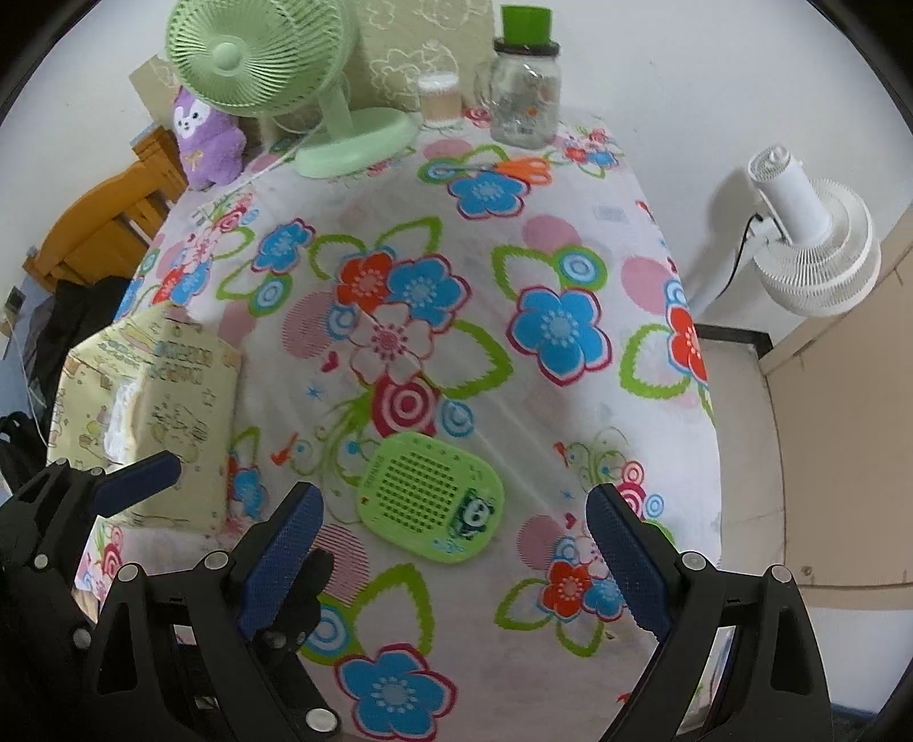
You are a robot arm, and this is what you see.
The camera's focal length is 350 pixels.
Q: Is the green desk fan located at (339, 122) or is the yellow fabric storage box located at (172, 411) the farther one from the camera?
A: the green desk fan
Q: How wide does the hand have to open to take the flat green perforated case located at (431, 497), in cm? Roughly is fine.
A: 9 centimeters
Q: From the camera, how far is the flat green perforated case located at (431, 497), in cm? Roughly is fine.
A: 21 centimeters
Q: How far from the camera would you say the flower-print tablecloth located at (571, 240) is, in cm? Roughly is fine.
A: 29 centimeters
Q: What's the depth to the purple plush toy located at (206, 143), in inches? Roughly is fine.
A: 13 inches
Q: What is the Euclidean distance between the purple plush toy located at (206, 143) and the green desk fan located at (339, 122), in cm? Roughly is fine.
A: 22 centimeters
